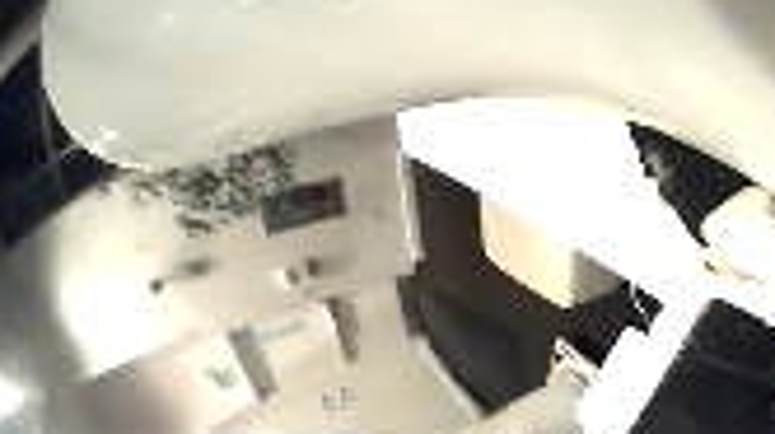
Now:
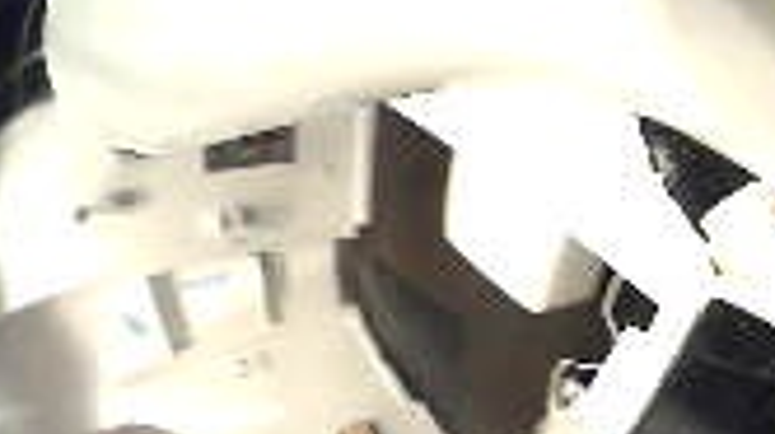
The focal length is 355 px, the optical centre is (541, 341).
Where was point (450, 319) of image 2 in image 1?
[506, 335]
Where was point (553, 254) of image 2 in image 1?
[569, 258]
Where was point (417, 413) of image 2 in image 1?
[491, 430]
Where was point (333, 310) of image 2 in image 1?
[404, 343]
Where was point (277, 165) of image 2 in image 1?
[332, 218]
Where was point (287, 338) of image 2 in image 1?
[363, 373]
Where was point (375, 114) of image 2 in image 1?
[412, 161]
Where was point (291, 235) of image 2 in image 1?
[355, 279]
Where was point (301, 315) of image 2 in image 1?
[374, 351]
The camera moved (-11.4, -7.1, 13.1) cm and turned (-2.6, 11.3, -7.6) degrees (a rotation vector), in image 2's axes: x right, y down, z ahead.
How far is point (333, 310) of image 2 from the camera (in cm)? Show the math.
Same point in image 1: (404, 343)
Lens distortion: too large to triangulate
Depth by eye ≈ 323.7 cm
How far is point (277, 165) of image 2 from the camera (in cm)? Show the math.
Same point in image 1: (332, 218)
Lens distortion: too large to triangulate
Depth by eye ≈ 206.1 cm
